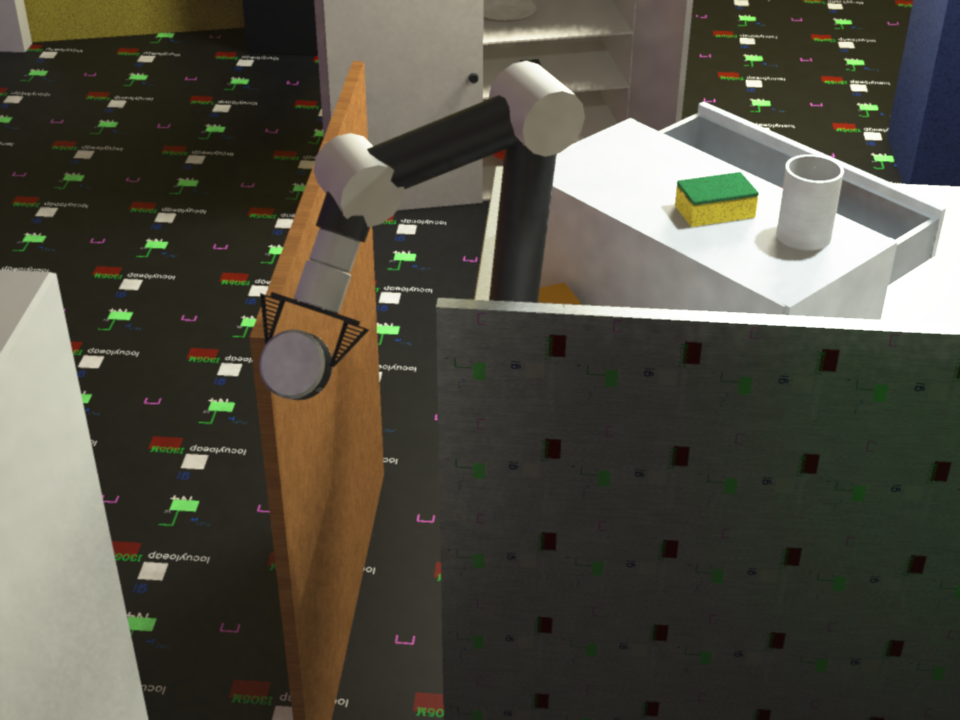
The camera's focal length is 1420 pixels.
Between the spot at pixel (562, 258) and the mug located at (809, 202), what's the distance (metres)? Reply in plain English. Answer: The straight-line distance between the spot at pixel (562, 258) and the mug located at (809, 202) is 0.39 meters.
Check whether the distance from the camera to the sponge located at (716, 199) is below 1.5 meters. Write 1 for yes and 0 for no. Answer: 0
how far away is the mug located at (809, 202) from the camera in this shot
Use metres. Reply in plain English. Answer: Looking through the camera, the mug located at (809, 202) is about 1.87 meters away.
